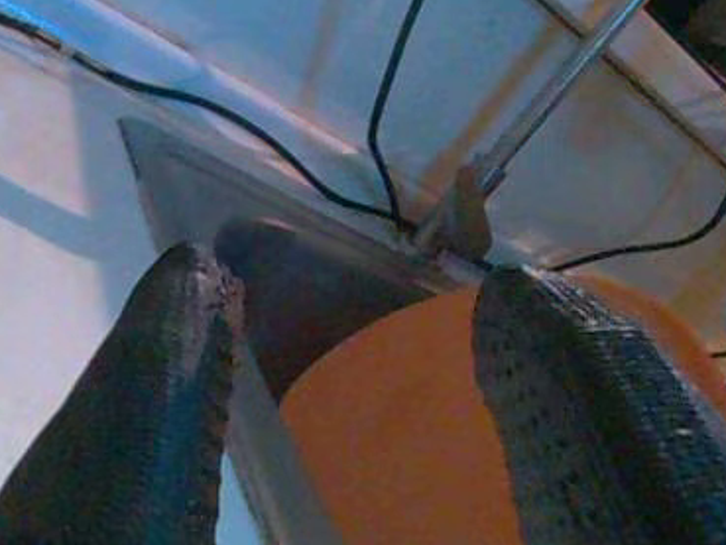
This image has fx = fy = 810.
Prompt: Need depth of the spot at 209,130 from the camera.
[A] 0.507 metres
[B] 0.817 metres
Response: A

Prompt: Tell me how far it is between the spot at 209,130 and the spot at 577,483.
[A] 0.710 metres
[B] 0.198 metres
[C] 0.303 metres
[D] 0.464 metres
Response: D

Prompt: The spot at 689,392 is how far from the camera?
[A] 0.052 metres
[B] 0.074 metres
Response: B

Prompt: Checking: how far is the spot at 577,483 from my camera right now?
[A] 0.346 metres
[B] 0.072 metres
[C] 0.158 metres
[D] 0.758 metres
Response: B

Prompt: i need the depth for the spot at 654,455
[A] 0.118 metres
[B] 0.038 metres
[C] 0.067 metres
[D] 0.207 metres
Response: C

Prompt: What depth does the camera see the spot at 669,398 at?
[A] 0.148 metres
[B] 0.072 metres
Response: B

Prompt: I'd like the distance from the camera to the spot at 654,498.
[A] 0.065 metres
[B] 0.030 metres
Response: A

